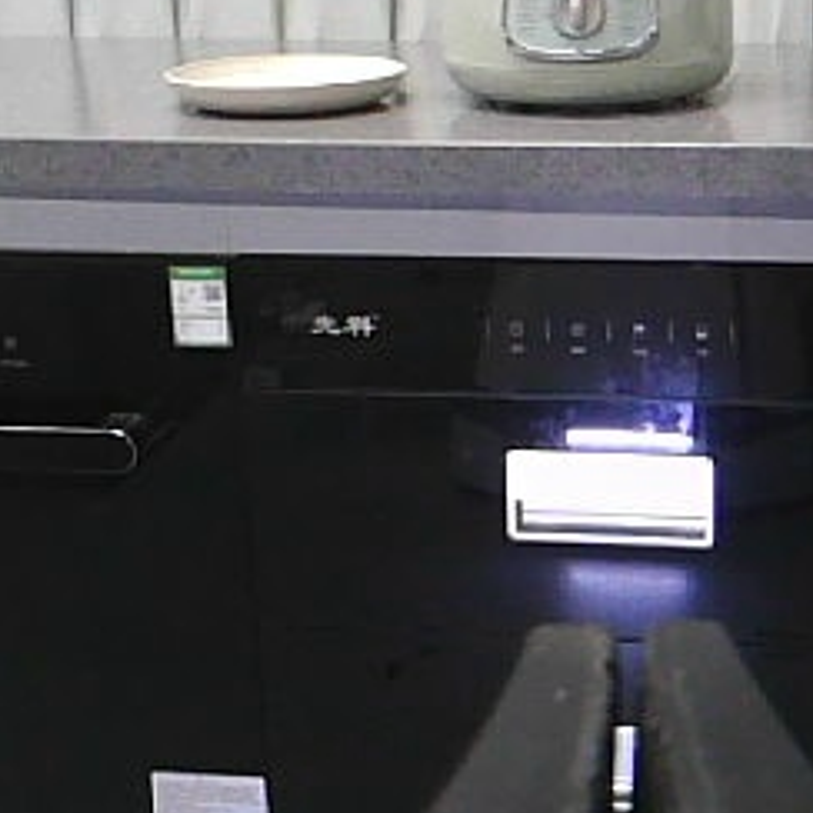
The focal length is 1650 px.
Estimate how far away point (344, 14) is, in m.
1.845
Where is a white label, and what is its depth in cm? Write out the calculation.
Location: (191, 801)
Edge pixels: (153, 798), (266, 804)
Size in the image = √((266 − 153)² + (804 − 798)²) = 113 px
Real size ≈ 9.8 cm
Depth = focal length × real size ÷ size in the image = 1650 × 9.8 ÷ 113 = 143.1 cm
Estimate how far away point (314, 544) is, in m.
1.333
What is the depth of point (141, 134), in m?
1.264
